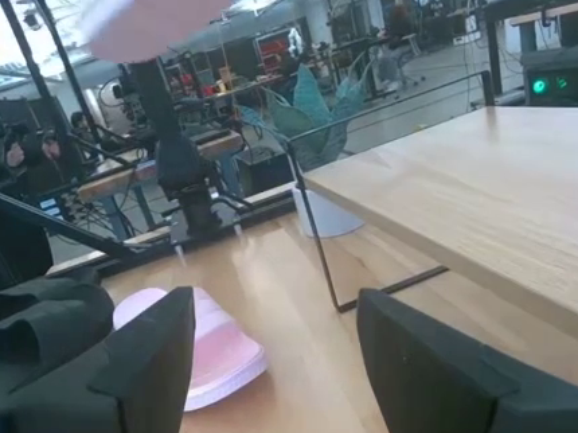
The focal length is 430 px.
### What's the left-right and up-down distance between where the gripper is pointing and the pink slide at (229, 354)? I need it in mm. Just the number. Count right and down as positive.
[-21, +179]

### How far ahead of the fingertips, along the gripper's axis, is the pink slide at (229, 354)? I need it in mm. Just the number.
231

